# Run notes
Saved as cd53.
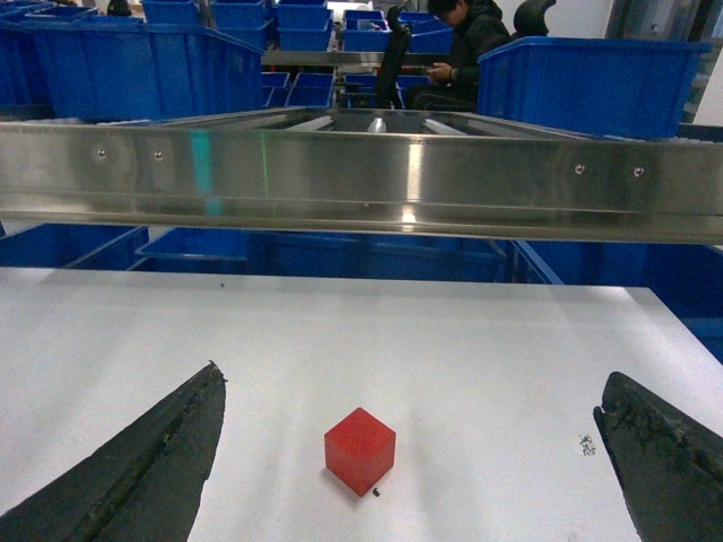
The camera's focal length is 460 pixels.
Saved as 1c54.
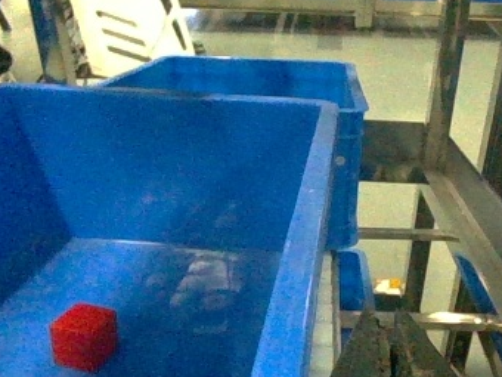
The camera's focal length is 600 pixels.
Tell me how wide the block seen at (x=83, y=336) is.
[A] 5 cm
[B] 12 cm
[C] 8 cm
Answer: A
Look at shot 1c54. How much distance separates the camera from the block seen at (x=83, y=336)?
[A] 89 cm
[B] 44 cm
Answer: B
